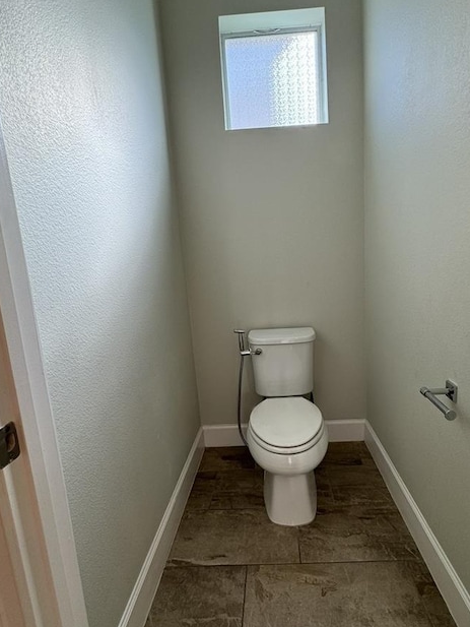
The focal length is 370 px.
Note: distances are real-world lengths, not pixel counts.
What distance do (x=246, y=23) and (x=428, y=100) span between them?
1251 mm

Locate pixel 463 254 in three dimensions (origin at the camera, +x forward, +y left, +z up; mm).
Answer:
(981, -639, 164)

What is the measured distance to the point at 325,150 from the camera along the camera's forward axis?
1895mm

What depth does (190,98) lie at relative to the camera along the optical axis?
192cm

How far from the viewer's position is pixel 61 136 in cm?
94

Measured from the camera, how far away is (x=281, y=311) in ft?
6.77

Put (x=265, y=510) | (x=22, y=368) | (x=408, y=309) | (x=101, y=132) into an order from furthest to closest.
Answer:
(x=265, y=510), (x=408, y=309), (x=101, y=132), (x=22, y=368)

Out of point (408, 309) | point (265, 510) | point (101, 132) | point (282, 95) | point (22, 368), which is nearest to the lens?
point (22, 368)

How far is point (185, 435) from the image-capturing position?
1.89 meters

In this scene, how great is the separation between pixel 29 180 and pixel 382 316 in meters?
1.49

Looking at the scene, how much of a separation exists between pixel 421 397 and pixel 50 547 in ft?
3.95

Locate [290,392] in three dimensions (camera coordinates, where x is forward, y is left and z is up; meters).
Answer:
(1.95, -0.31, -0.43)

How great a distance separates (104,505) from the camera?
3.43 ft

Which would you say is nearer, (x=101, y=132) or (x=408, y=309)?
(x=101, y=132)

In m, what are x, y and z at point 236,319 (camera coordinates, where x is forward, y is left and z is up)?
(2.09, -0.01, -0.04)

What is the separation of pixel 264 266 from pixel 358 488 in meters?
1.23

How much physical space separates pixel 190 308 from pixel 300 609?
144cm

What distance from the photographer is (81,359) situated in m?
0.97

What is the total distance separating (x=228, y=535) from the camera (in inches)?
61.6

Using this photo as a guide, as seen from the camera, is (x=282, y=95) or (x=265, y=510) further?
(x=282, y=95)

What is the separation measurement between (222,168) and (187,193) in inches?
9.2

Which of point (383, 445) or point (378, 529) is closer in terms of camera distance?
point (378, 529)

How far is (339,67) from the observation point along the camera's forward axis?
71.6 inches
